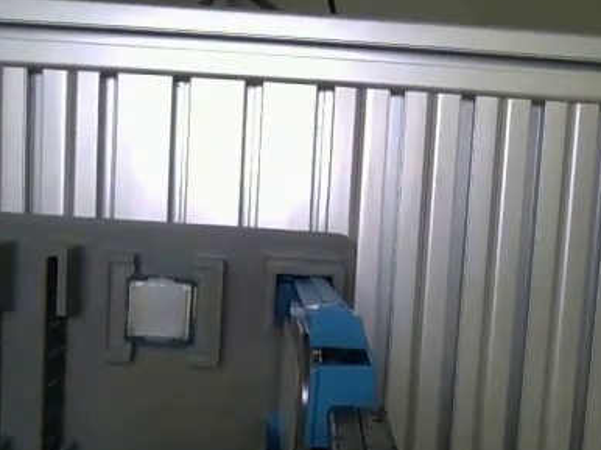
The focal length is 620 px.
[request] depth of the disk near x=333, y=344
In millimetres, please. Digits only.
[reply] 197
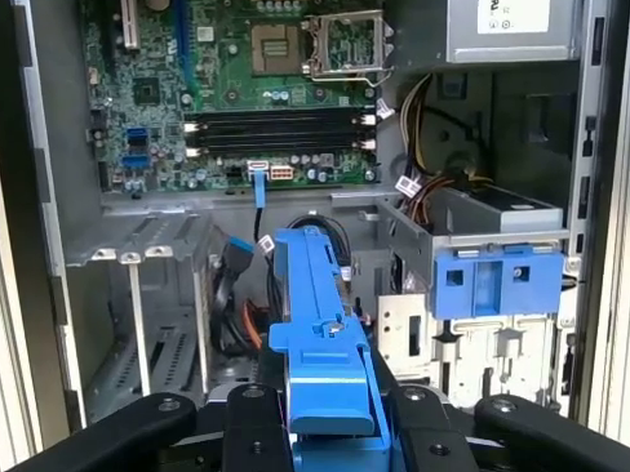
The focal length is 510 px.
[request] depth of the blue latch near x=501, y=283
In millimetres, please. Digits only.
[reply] 327
